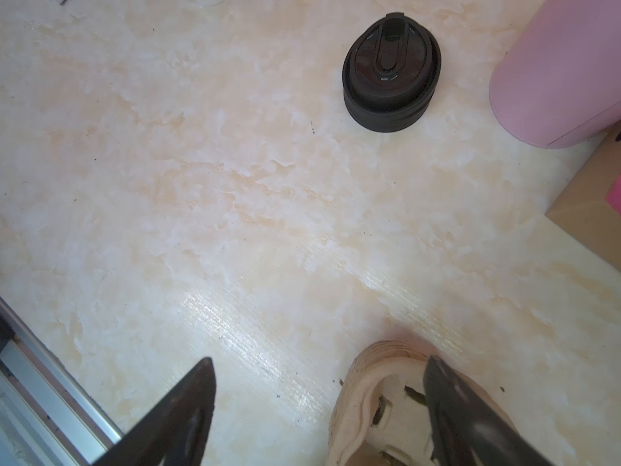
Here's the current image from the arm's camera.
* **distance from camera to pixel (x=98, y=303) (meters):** 0.290
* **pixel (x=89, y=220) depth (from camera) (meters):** 0.303
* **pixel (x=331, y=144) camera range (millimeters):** 272
